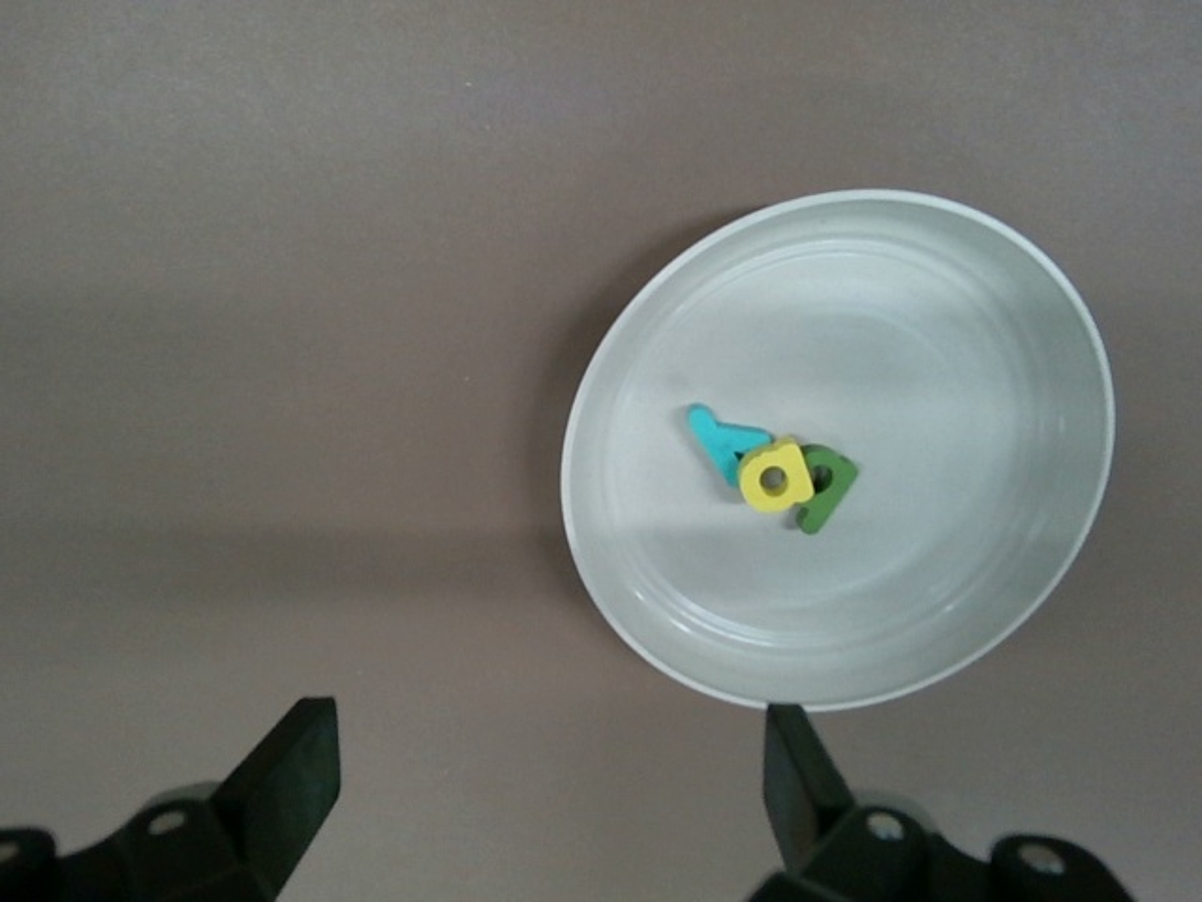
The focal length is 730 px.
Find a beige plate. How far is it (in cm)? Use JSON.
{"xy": [904, 303], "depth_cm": 25.7}
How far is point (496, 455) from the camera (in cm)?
27.7
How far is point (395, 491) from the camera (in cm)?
28.1
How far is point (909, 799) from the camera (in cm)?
34.0
